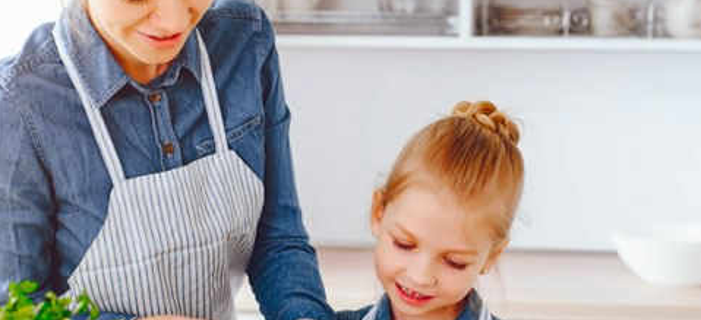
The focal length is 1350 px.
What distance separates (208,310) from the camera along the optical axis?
5.56 feet

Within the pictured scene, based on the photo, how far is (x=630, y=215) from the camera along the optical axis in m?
3.23

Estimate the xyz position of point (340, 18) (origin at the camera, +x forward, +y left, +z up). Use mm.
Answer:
(3009, 23, 314)

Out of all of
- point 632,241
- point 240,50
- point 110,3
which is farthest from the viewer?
point 632,241

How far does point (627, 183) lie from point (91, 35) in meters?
1.95

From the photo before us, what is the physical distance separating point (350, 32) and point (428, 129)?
57.1 inches

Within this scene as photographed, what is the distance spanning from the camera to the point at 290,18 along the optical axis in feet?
9.95

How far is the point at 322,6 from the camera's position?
3.21 m

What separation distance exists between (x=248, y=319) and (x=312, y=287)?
1.07 meters

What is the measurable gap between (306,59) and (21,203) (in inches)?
72.8

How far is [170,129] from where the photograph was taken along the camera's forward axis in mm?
1587

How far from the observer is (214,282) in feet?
5.53

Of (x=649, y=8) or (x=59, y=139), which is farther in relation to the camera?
(x=649, y=8)

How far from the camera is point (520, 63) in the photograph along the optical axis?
3.20m

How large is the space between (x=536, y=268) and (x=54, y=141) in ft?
5.64

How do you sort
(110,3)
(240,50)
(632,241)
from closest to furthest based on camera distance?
(110,3) → (240,50) → (632,241)

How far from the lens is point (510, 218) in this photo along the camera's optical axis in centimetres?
163

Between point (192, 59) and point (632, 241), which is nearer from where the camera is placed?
point (192, 59)

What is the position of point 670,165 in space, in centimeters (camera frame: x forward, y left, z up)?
(320, -76, -1)

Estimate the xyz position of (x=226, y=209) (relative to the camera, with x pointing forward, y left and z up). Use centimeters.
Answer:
(164, 15, -6)

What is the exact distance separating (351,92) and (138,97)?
173cm

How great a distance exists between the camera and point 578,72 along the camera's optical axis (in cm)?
319

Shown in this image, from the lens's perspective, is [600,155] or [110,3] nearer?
[110,3]
